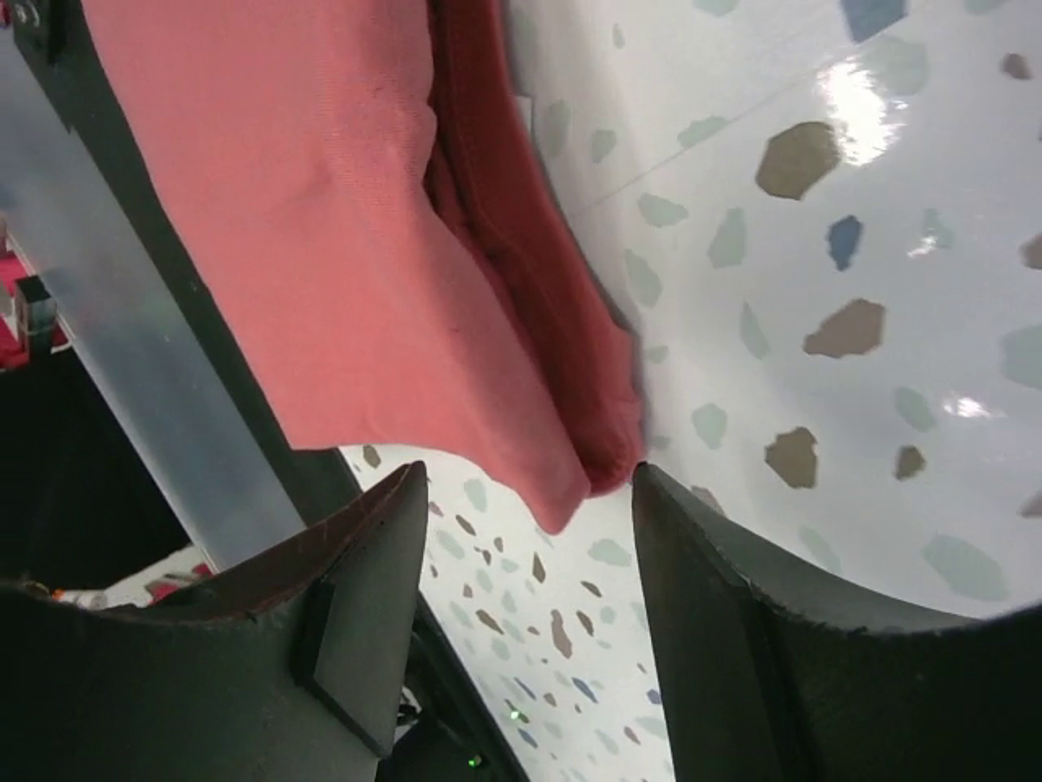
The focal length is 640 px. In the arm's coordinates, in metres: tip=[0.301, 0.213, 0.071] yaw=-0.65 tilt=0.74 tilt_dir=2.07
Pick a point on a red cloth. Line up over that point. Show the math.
Red cloth: pixel (280, 118)
Going straight down, the gripper lands at: (666, 368)
Offset right in the picture ≈ -0.122 m
Offset up in the picture ≈ 0.062 m
Picture right, in the arm's axes = (cos(yaw), sin(yaw)) = (cos(-0.65), sin(-0.65)) = (0.796, -0.605)
Picture up, in the arm's axes = (-sin(yaw), cos(yaw)) = (0.605, 0.796)
Move = offset right × picture right + offset up × picture up = -0.122 × (0.796, -0.605) + 0.062 × (0.605, 0.796) = (-0.060, 0.123) m
Goal = tip + move = (0.301, 0.213) + (-0.060, 0.123) = (0.241, 0.336) m
Length of the move = √((-0.060)² + 0.123²) = 0.137 m
Lined up already (within 0.02 m)? 0.137 ≥ 0.02, so no
